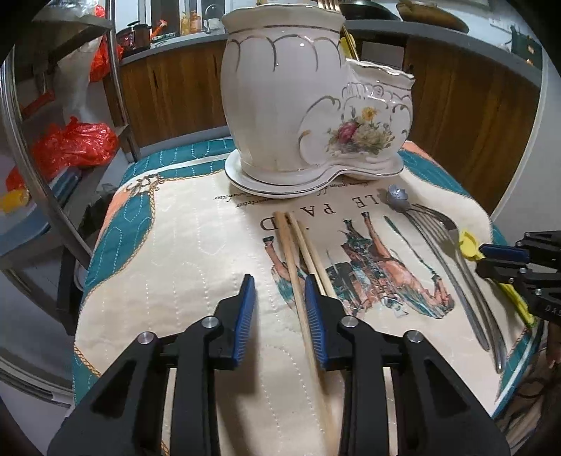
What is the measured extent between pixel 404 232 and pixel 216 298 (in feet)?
0.503

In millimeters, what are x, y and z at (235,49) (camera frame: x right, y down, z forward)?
(-26, -111, 96)

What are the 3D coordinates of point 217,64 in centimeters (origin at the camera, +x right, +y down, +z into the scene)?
(-39.3, -107.5, 105.4)

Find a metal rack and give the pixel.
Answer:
[33,175]

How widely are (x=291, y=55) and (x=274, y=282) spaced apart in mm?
135

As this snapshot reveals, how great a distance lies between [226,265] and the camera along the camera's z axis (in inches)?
5.42

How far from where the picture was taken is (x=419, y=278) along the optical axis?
0.420ft

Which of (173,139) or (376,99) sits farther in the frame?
(173,139)

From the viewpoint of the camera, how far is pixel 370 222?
0.167 meters

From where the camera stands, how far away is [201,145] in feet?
0.749

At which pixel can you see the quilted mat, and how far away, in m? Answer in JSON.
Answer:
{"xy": [168, 253], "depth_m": 0.142}

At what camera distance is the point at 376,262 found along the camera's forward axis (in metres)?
0.139

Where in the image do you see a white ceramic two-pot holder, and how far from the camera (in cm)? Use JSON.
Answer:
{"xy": [309, 105], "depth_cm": 11.2}

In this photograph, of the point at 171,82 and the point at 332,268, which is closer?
the point at 332,268

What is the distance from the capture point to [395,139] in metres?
0.153

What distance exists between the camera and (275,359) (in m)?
0.097

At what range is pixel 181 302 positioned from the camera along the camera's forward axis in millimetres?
117

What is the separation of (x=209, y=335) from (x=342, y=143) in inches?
6.09

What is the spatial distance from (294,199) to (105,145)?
0.523m

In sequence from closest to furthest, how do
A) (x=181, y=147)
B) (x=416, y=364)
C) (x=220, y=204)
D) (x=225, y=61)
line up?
(x=416, y=364)
(x=225, y=61)
(x=220, y=204)
(x=181, y=147)
